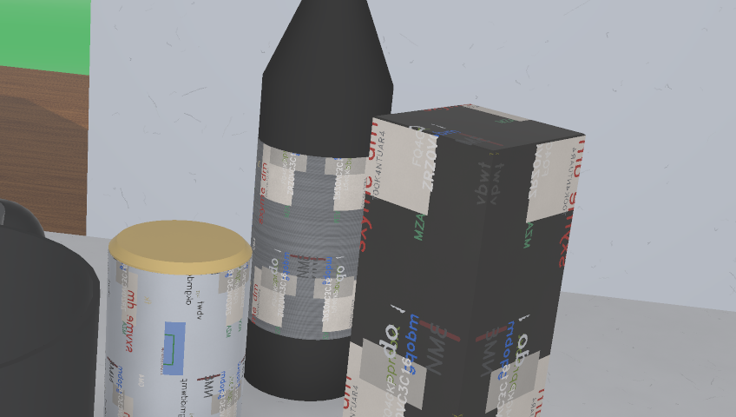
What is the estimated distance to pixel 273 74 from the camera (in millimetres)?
585

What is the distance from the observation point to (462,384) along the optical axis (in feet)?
1.555

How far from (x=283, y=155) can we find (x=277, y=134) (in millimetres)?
12

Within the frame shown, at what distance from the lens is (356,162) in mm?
587

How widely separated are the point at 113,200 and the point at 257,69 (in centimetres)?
21.9

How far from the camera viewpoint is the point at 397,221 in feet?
1.594

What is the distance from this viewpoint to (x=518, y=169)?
0.460m

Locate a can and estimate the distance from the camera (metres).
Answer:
(176, 321), 0.521 metres

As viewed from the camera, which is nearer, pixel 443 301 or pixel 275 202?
pixel 443 301

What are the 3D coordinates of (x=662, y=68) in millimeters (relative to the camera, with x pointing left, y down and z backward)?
(-300, -143, -1068)

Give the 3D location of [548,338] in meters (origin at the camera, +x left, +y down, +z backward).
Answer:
(-0.090, 0.065, -0.523)

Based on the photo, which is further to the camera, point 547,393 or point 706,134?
point 706,134

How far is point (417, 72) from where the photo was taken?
108.6 centimetres

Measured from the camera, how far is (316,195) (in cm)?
58.7

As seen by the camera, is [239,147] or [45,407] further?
[239,147]

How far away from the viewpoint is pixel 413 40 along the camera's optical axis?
1077mm

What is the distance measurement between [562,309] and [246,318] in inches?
13.03

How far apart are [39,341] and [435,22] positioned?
2.112 ft
